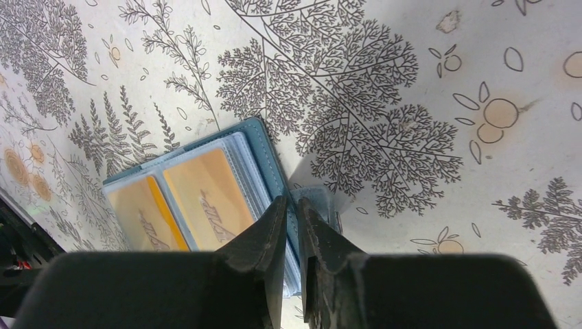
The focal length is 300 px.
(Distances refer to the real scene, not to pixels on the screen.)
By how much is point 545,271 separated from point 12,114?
39.0 cm

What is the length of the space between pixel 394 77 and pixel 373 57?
1.1cm

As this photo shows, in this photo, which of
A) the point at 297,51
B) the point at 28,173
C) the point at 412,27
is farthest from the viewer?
the point at 28,173

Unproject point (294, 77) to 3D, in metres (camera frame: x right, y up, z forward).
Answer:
(0.000, 0.041, 0.134)

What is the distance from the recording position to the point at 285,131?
0.475ft

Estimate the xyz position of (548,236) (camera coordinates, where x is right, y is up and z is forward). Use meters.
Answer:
(0.095, -0.026, 0.110)

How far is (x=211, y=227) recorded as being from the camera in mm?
175

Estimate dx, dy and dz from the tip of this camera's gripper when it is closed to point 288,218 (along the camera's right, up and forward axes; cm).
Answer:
(-0.2, -0.8, 0.3)

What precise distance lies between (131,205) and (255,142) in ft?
0.378

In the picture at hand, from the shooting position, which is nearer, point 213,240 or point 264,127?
point 264,127

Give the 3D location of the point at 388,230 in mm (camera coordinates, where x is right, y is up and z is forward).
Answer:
(44, -29, 138)

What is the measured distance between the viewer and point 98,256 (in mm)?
34

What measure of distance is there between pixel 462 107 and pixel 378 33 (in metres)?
0.042

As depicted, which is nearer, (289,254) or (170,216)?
(289,254)

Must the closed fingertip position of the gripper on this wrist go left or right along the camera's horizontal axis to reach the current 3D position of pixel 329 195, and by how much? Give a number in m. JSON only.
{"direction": "right", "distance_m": 0.018}

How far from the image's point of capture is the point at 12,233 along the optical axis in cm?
32.6

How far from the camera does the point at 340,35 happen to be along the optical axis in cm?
11.9

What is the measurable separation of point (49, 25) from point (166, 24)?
0.109 m

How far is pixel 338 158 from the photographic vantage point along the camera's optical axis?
0.450 feet

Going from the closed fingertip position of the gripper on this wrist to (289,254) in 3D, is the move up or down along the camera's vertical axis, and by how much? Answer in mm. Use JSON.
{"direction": "down", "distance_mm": 28}

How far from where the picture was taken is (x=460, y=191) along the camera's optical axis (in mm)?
118

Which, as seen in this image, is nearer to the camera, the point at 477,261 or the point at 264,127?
the point at 477,261

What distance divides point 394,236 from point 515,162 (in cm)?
5.7

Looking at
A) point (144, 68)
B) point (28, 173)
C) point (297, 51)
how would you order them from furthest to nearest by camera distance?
point (28, 173) → point (144, 68) → point (297, 51)

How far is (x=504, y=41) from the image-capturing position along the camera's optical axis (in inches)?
3.83

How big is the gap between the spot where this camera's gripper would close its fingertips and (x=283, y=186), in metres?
0.010

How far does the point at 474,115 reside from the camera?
0.108 metres
